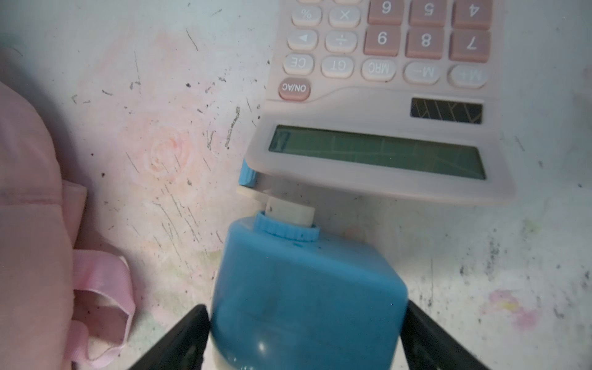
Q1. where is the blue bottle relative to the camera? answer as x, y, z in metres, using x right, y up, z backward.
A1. (0.003, -0.039, -0.077)

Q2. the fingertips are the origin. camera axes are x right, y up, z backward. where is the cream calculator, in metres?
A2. (0.042, 0.087, -0.011)

